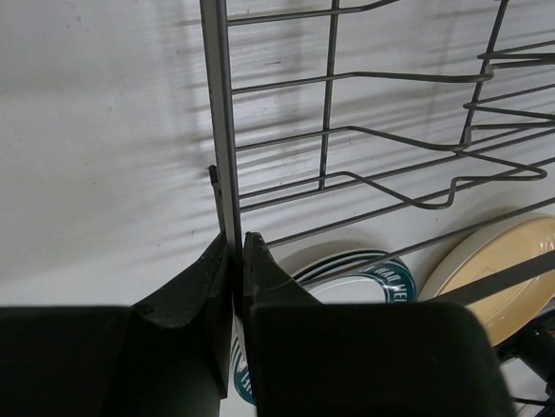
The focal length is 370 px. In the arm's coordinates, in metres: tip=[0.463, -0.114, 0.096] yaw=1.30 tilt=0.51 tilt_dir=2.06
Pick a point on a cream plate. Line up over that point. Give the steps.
Cream plate: pixel (509, 243)
Where the gripper would land: (191, 160)
Error right in the image ≈ 0.314 m
Error up in the image ≈ -0.143 m
Image right, in the arm's axes = (cos(yaw), sin(yaw)) = (cos(1.30), sin(1.30)) = (0.267, 0.964)
Image up, in the arm's axes = (-sin(yaw), cos(yaw)) = (-0.964, 0.267)
Move = error right × image right + error up × image up = 0.314 × (0.267, 0.964) + (-0.143) × (-0.964, 0.267) = (0.222, 0.265) m
Target = tip + move = (0.463, -0.114) + (0.222, 0.265) = (0.685, 0.151) m
Length of the move = √(0.222² + 0.265²) = 0.346 m
Lined up already (within 0.02 m)? 0.346 ≥ 0.02, so no
